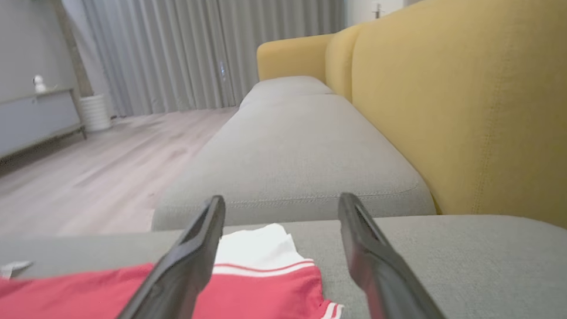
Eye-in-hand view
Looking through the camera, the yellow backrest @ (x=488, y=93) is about 0.43 m away.
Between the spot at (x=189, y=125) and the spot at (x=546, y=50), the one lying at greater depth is the spot at (x=189, y=125).
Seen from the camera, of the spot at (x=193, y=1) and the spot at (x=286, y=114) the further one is the spot at (x=193, y=1).
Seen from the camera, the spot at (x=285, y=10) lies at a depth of 3.28 m.
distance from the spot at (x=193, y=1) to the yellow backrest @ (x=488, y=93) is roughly 3.56 m
